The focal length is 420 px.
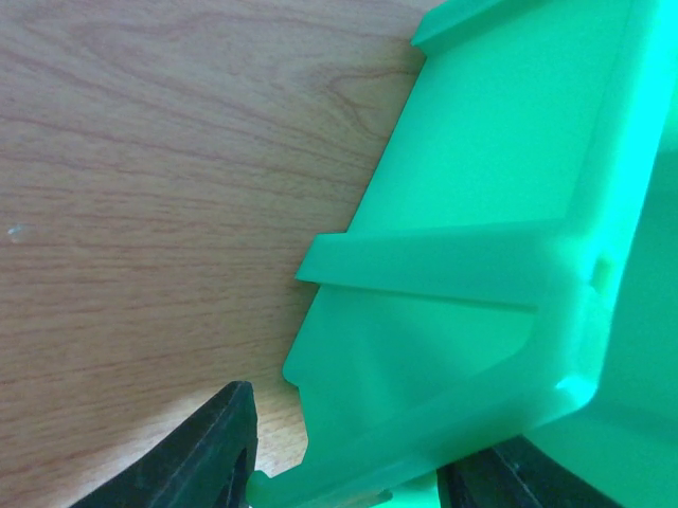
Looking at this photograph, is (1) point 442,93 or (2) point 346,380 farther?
(1) point 442,93

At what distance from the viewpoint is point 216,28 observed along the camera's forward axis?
0.099 meters

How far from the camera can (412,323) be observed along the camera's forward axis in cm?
7.7

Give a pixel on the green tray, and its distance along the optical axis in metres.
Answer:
(477, 159), 0.089 metres

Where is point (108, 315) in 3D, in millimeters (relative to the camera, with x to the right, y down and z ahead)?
(-48, 13, 87)

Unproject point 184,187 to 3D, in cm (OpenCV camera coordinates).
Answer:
(-3.5, -1.6, 9.6)

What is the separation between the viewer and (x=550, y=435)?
0.480 feet

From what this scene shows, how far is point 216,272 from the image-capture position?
0.100m

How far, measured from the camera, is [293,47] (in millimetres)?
112

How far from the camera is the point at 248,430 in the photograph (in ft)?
0.307

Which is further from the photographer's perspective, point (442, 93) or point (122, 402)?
point (442, 93)

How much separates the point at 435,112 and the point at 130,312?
91 millimetres

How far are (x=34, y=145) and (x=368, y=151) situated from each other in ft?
0.276

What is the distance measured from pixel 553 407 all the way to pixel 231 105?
92 mm

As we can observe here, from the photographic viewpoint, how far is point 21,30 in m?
0.078

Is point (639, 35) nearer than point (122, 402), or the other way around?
point (639, 35)

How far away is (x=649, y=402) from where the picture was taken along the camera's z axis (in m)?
0.133
